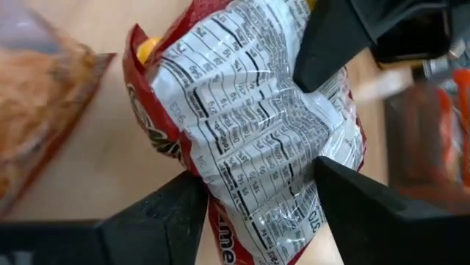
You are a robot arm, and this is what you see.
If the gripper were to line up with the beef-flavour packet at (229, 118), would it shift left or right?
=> left
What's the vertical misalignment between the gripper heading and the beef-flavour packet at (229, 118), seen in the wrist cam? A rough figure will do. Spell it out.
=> three centimetres up
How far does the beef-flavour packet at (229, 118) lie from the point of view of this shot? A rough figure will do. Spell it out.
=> nine centimetres
